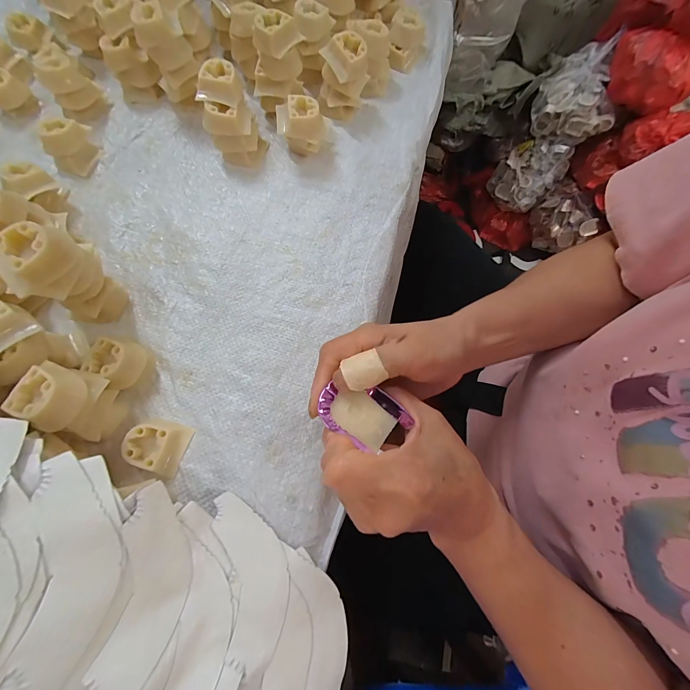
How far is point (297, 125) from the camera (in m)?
0.311
